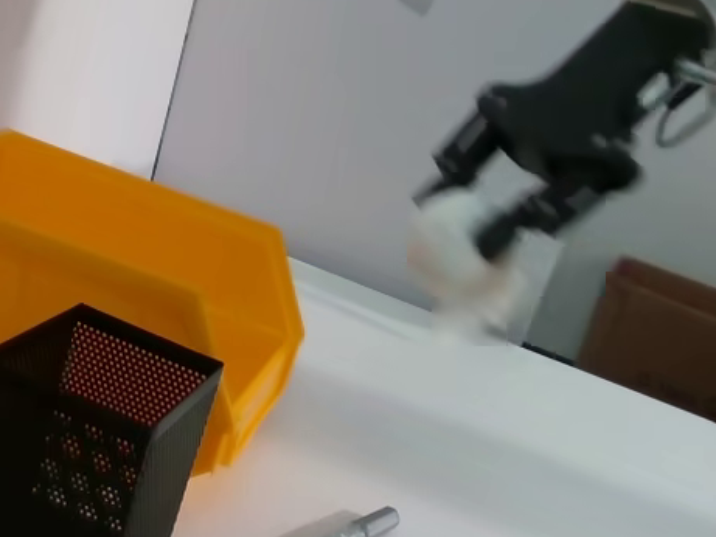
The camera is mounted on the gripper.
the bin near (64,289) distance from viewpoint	0.456 m.
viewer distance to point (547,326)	2.686 m.
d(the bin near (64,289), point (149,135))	0.464 m.
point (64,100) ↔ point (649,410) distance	0.537 m.
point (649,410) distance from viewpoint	0.803 m.
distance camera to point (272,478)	0.531 m.
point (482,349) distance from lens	0.810 m.
